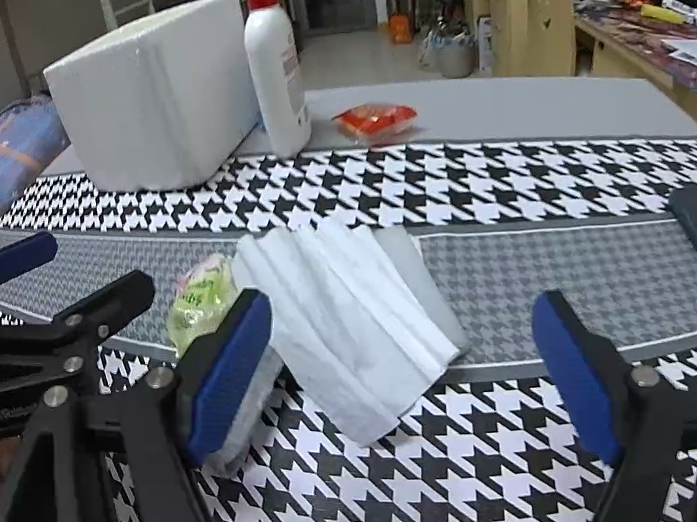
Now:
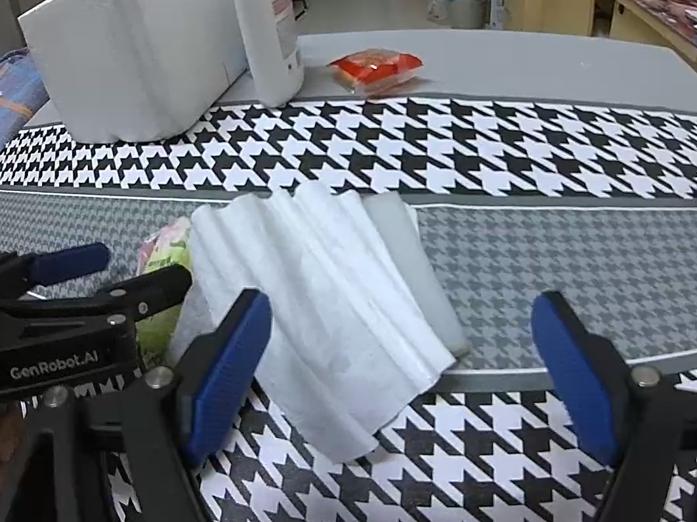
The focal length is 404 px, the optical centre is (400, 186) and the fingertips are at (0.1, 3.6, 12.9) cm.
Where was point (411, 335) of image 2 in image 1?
[423, 335]
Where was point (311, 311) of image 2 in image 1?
[339, 322]
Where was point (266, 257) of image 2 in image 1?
[302, 278]
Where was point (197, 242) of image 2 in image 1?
[243, 267]
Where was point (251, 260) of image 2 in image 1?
[289, 281]
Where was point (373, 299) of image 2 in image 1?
[389, 307]
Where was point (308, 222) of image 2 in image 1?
[330, 249]
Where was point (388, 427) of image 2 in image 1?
[407, 414]
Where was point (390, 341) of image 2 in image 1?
[405, 342]
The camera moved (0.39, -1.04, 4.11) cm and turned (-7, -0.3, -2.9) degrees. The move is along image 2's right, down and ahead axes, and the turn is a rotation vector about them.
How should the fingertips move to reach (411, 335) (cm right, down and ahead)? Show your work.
In image 1: (423, 335)
Lens distortion: small
Corrected for the turn = (423, 335) rotated by (7, 0.3, 2.9) degrees = (418, 282)
Shift in y = 282 − 335 = -53 px
Pixels from centre = 282 − 186 = 96 px
Depth = (focal length × move down − pixels from centre × move ahead) ÷ shift = (404 × (-1.04) − 96 × 4.11) ÷ (-53) = (-420.16 − 394.56) ÷ (-53) = -814.72 ÷ (-53) = 15.4 cm
Right of the camera ≈ 0.4 cm
Down from the camera ≈ 6.0 cm
Offset = (right, down, depth) − fingertips = (0.4, 6.0, 15.4) − (0.1, 3.6, 12.9) = (0.3, 2.4, 2.5) cm
If I closed now, would that point be between the fingertips? no
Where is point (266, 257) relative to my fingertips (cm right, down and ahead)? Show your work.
In image 1: (302, 278)
Lens distortion: small
Corrected for the turn = (302, 278) rotated by (7, 0.3, 2.9) degrees = (303, 222)
Shift in x = 303 − 266 = 37 px
Pixels from centre = 303 − 400 = -97 px
Depth = (focal length × move right − pixels from centre × move ahead) ÷ shift = (404 × 0.39 − (-97) × 4.11) ÷ 37 = (157.56 − (-398.67)) ÷ 37 = 556.23 ÷ 37 = 15.0 cm
Right of the camera ≈ -5.3 cm
Down from the camera ≈ 2.8 cm
Offset = (right, down, depth) − fingertips = (-5.3, 2.8, 15.0) − (0.1, 3.6, 12.9) = (-5.4, -0.8, 2.1) cm
If I closed now, would that point be between the fingertips? no
